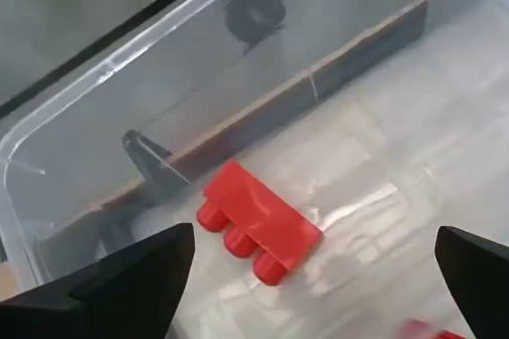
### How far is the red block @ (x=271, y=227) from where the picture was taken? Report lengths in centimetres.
Estimated at 24.0 centimetres.

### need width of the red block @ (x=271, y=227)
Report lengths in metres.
Probably around 0.057 metres.

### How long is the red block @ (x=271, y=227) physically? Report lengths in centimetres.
Somewhere around 9.4 centimetres.

